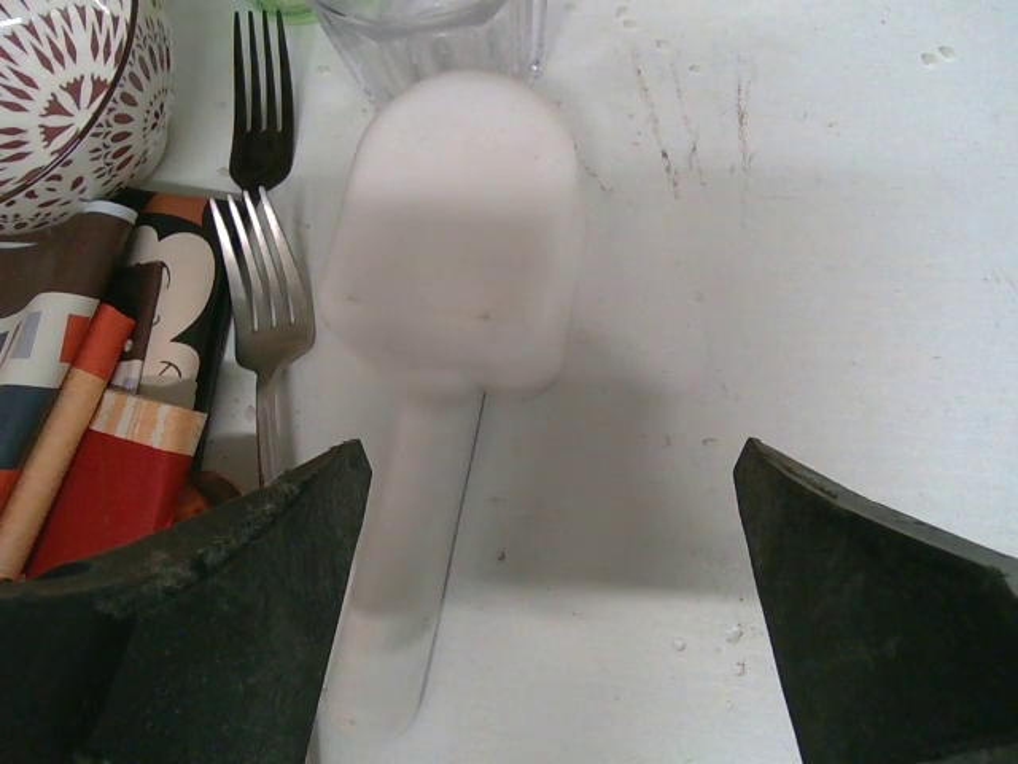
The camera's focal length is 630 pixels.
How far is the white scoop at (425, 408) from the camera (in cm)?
16.9
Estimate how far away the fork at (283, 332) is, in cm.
20.2
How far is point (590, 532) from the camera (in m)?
0.177
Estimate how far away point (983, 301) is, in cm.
17.8
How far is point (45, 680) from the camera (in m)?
0.053
